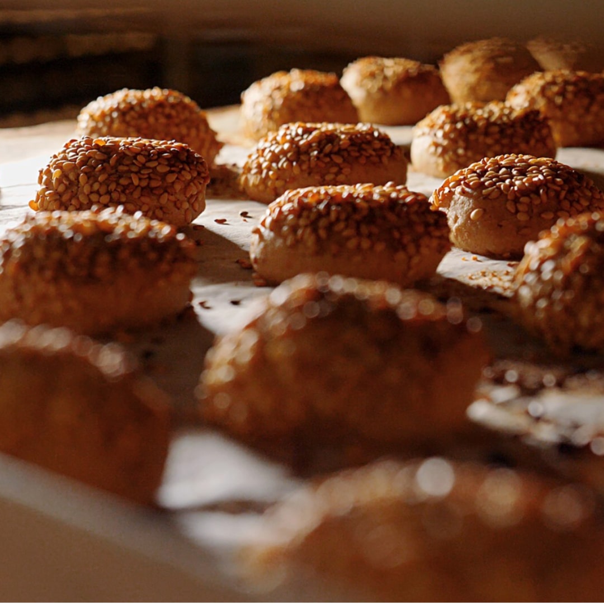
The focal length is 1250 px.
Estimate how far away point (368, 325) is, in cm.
23.3
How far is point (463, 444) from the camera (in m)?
0.236
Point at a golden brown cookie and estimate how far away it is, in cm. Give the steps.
Position in the image: (344, 367)
Edge pixels: (202, 377), (487, 357)
Size in pixels = √((487 - 202)² + (377 - 357)²) = 286 px
Physical size ≈ 5.3 cm
Depth = focal length · physical size / size in pixels = 1250 · 5.3 / 286 = 23.2 cm
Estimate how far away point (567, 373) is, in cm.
27.0
